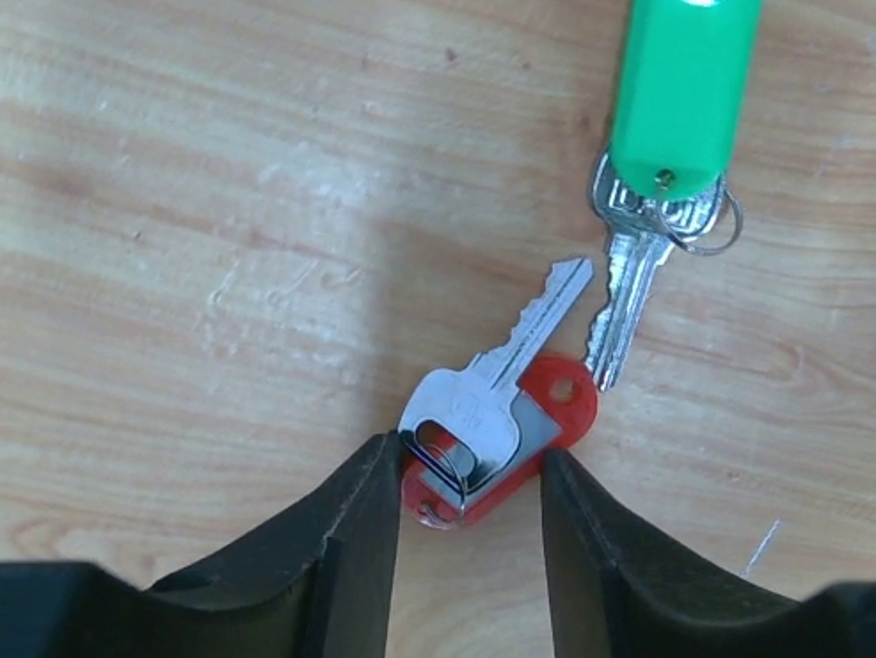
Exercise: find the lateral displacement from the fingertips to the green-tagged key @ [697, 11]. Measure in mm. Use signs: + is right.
39

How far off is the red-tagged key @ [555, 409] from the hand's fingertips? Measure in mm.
21

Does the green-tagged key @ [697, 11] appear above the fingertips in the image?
yes

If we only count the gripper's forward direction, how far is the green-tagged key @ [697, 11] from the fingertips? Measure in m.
0.043

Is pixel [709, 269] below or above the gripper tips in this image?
above

